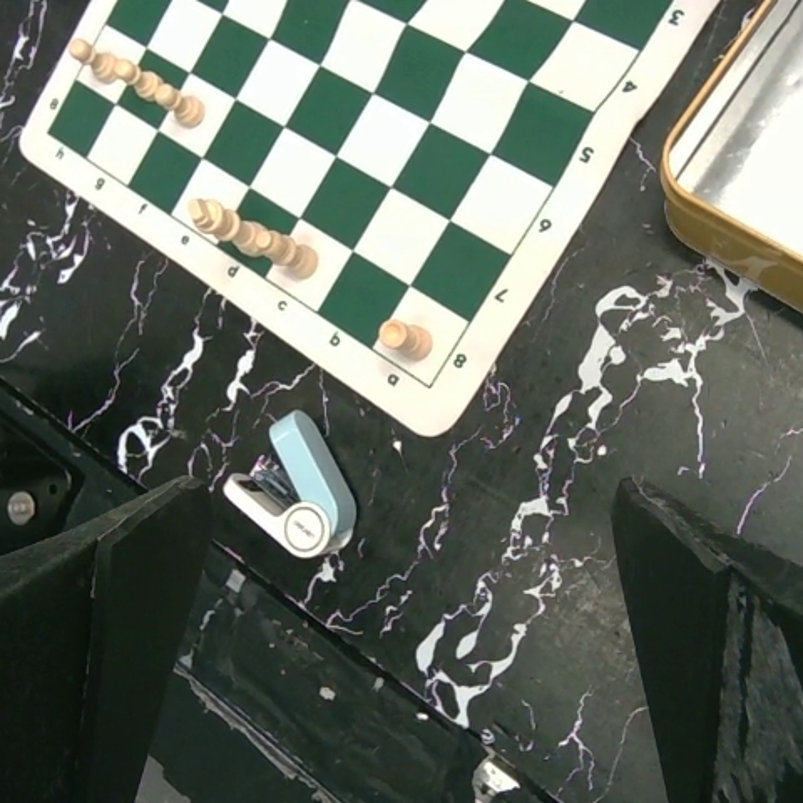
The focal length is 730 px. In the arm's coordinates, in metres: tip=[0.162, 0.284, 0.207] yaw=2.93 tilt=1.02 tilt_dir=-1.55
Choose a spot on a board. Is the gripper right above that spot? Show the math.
Board: at (410, 134)
Spot straight below the gripper: (568, 487)
Error right in the image ≈ -0.073 m
Error up in the image ≈ 0.176 m
Image right, in the arm's axes = (cos(yaw), sin(yaw)) = (cos(2.93), sin(2.93)) = (-0.978, 0.210)
Image up, in the arm's axes = (-sin(yaw), cos(yaw)) = (-0.210, -0.978)
Move = error right × image right + error up × image up = -0.073 × (-0.978, 0.210) + 0.176 × (-0.210, -0.978) = (0.034, -0.187) m
Target = tip + move = (0.162, 0.284) + (0.034, -0.187) = (0.196, 0.097) m
Length of the move = √(0.034² + (-0.187)²) = 0.190 m
Lined up (within 0.02 m)? 0.190 ≥ 0.02, so no
